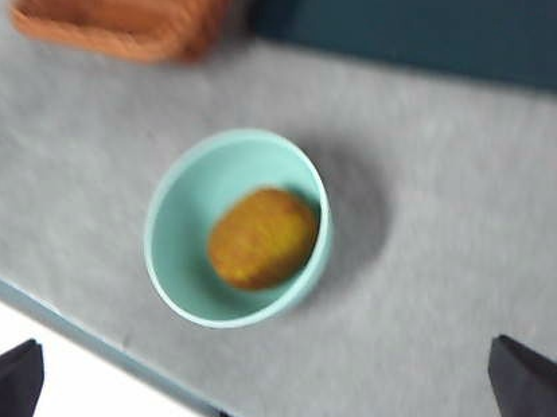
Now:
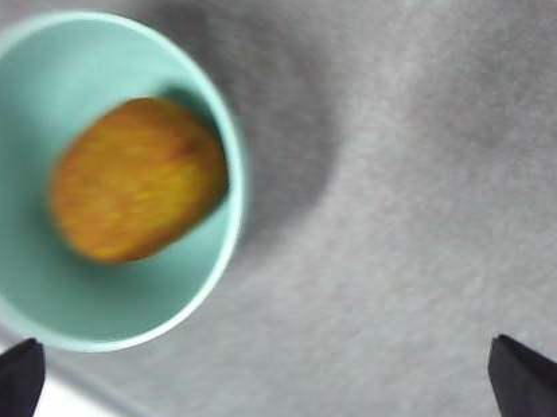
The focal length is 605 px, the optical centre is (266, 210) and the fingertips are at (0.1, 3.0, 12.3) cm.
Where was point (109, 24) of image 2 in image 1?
[258, 138]
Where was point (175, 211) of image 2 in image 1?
[285, 246]
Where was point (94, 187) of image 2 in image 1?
[237, 231]
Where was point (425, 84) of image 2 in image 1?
[443, 177]
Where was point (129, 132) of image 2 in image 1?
[261, 199]
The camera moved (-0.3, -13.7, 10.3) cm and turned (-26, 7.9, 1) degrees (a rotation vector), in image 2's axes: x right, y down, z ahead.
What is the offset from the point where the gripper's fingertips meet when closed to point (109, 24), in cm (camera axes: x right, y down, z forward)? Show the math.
Same point in image 1: (258, 138)
Lens distortion: small
Without the rotation = (258, 138) rotated by (26, -7.9, -1) degrees = (159, -182)
Shift in y = -182 - 24 = -206 px
Pixels from centre = -182 - 210 = -392 px
Depth = (focal length * move down - pixels from centre * move ahead) / shift = (605 * (-13.7) - (-392) * 10.3) / (-206) = (-8288.5 - (-4037.6)) / (-206) = -4250.9 / (-206) = 20.6 cm
Right of the camera = (x - centre x) * depth / focal length = (109 - 266) * 20.6 / 605 = -5.3 cm
Down from the camera = (y - centre y) * depth / focal length = (24 - 210) * 20.6 / 605 = -6.3 cm
From the fingertips = (right, down, depth) - fingertips = (-5.3, -6.3, 20.6) - (0.1, 3.0, 12.3) = (-5.4, -9.3, 8.3) cm
Would closing now pinch that exact spot? no
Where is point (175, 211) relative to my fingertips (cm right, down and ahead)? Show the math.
Same point in image 1: (285, 246)
Lens distortion: small
Without the rotation = (285, 246) rotated by (26, -7.9, -1) degrees = (196, -42)
Shift in y = -42 - 211 = -253 px
Pixels from centre = -42 - 210 = -252 px
Depth = (focal length * move down - pixels from centre * move ahead) / shift = (605 * (-13.7) - (-252) * 10.3) / (-253) = (-8288.5 - (-2595.6)) / (-253) = -5692.9 / (-253) = 22.5 cm
Right of the camera = (x - centre x) * depth / focal length = (175 - 266) * 22.5 / 605 = -3.4 cm
Down from the camera = (y - centre y) * depth / focal length = (211 - 210) * 22.5 / 605 = 0.0 cm
From the fingertips = (right, down, depth) - fingertips = (-3.4, 0.0, 22.5) - (0.1, 3.0, 12.3) = (-3.5, -3.0, 10.2) cm
Would closing now pinch that exact spot? no
